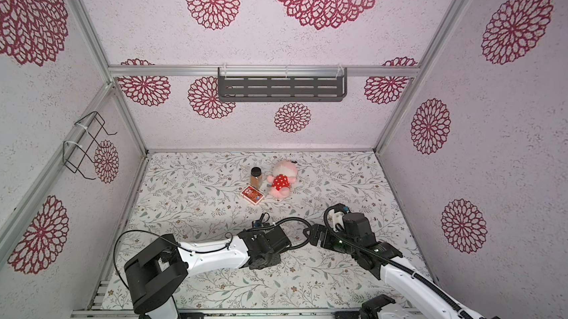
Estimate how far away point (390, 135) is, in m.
1.177
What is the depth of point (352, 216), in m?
0.663
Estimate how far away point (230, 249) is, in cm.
55.5
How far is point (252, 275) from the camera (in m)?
0.854
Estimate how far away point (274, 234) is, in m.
0.667
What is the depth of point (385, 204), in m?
1.037
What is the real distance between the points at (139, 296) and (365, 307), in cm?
59.1
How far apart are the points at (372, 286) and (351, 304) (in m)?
0.102
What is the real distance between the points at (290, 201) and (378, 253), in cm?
48.0
